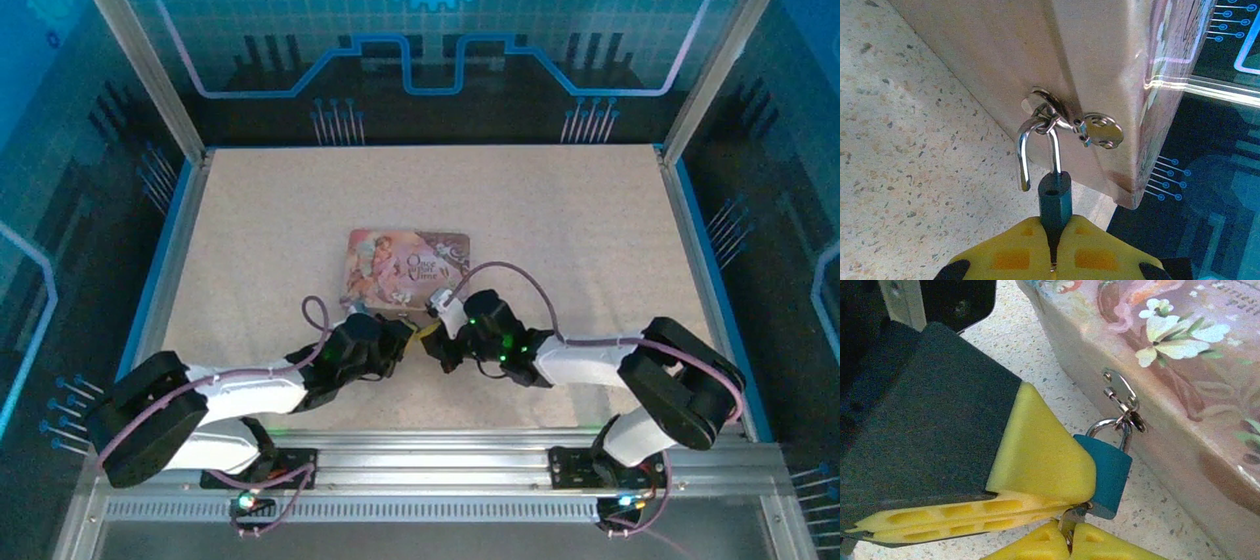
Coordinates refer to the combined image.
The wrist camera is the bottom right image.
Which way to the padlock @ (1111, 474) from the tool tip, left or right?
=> Right.
